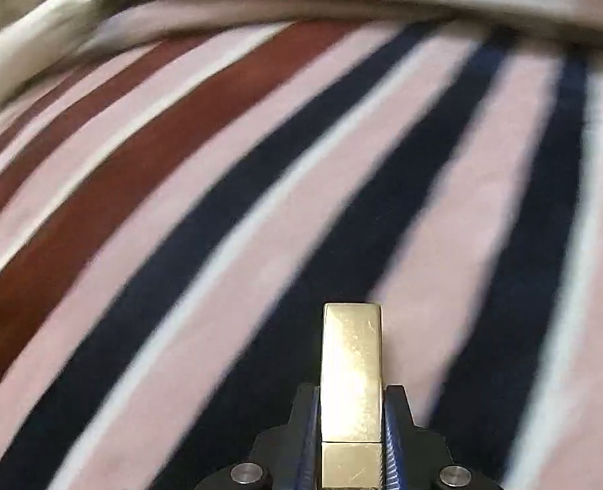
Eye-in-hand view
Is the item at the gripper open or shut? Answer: It looks shut, with a thin seam running across it.
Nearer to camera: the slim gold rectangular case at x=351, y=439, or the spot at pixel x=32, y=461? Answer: That's the slim gold rectangular case at x=351, y=439.
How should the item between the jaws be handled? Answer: Grip it gently but firmly by its sides so its polished surface doesn't get scratched.
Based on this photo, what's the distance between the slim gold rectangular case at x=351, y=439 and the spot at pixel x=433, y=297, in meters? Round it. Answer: ~0.06m
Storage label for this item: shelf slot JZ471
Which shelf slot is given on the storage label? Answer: The label gives shelf slot JZ471.
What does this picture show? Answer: A gripper's dark jaws are on either side of a shiny gold rectangular object, above a fabric with pink, navy, white and rust-brown stripes.
